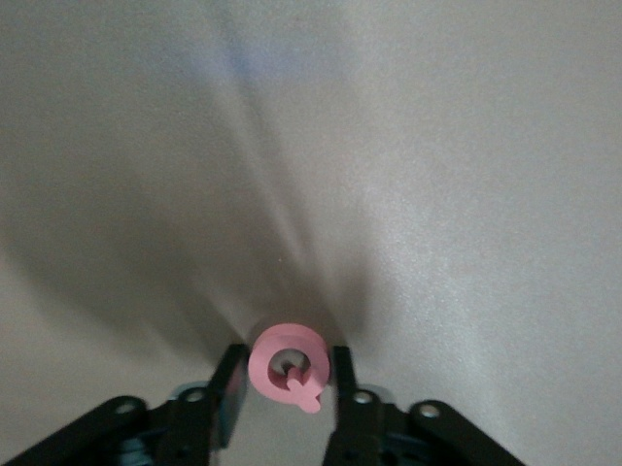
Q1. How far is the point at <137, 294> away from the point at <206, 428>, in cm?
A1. 7.1 cm

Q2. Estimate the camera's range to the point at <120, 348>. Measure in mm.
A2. 151 mm

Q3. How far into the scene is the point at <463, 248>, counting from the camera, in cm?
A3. 14.3 cm

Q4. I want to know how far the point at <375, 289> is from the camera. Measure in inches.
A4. 5.8 in

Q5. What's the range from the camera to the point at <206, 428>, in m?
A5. 0.094 m

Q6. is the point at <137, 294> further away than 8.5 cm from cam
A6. yes

